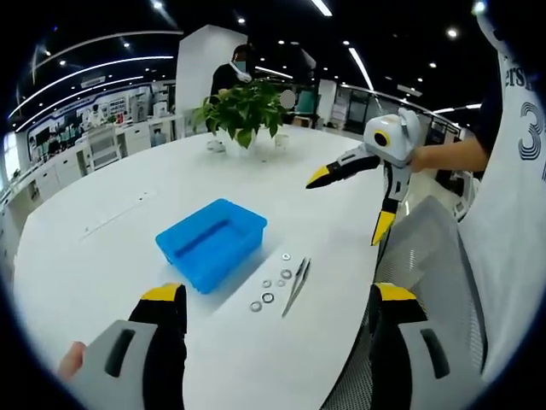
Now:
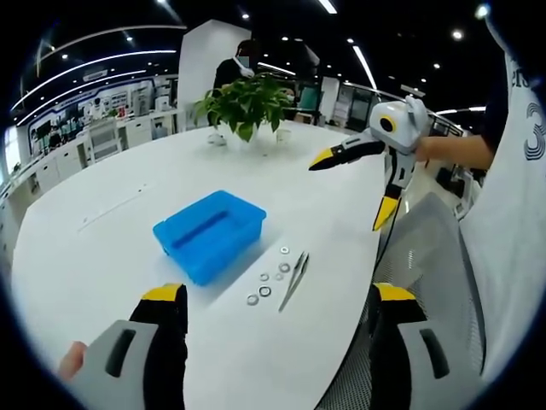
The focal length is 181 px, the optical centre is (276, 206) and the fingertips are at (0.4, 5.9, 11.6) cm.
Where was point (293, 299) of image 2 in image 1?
[296, 305]
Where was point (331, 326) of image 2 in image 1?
[332, 332]
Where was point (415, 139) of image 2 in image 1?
[409, 151]
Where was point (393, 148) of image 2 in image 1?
[388, 161]
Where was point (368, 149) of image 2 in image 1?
[364, 164]
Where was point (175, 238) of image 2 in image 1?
[177, 247]
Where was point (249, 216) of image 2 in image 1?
[250, 224]
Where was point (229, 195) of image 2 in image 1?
[230, 203]
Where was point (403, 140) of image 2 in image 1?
[398, 154]
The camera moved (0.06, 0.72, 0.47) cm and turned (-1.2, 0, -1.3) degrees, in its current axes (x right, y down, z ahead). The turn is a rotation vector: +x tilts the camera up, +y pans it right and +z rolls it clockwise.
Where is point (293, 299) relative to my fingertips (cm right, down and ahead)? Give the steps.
In image 1: (296, 305)
Lens distortion: too large to triangulate
Estimated depth ≈ 23.7 cm
Right of the camera ≈ 2.5 cm
Down from the camera ≈ 13.4 cm
Offset = (right, down, depth) − fingertips = (2.5, 13.4, 23.7) − (0.4, 5.9, 11.6) = (2.1, 7.5, 12.1) cm
Between the fingers? no
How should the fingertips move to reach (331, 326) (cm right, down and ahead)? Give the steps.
In image 1: (332, 332)
Lens distortion: too large to triangulate
Estimated depth ≈ 20.1 cm
Right of the camera ≈ 7.5 cm
Down from the camera ≈ 16.6 cm
Offset = (right, down, depth) − fingertips = (7.5, 16.6, 20.1) − (0.4, 5.9, 11.6) = (7.1, 10.7, 8.5) cm
Between the fingers? no
